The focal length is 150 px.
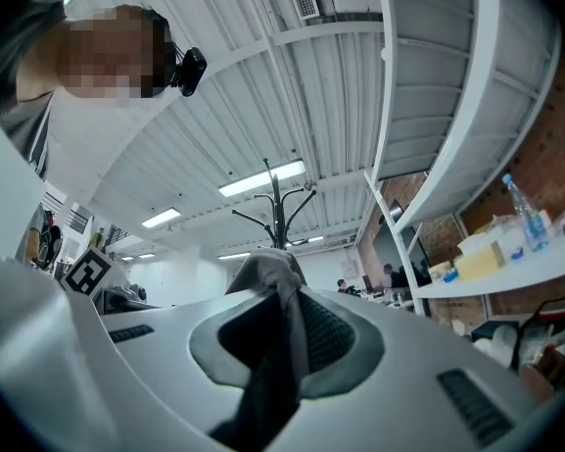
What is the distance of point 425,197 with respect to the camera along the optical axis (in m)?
0.47

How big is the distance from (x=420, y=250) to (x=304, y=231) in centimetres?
336.4

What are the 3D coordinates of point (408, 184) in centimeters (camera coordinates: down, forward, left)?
(-45.0, 132.2, -144.0)

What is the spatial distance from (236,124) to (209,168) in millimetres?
829

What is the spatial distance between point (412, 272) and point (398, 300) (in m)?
1.46

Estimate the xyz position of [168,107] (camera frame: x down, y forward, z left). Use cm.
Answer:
(-129.0, 112.5, 129.4)

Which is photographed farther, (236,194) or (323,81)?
(236,194)

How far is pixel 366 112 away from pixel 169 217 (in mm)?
3355

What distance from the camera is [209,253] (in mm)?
4388

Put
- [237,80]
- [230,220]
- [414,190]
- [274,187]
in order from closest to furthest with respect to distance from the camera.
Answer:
[274,187]
[237,80]
[414,190]
[230,220]

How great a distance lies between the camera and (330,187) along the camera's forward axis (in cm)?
238.8

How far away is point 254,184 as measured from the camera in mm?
1825

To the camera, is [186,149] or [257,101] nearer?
[257,101]

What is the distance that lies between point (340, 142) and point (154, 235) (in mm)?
4738

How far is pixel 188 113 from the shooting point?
1.25m

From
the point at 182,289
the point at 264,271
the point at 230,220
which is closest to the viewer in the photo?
the point at 264,271

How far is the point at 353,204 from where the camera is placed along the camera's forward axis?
3.07 metres

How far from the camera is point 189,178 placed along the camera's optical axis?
83.13 inches

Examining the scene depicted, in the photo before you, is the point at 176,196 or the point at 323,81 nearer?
the point at 323,81

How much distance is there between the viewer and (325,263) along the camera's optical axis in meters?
4.45

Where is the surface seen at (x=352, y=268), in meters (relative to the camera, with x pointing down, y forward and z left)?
(1.298, 4.149, -2.085)

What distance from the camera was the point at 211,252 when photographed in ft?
14.72

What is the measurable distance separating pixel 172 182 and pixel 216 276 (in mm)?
3235
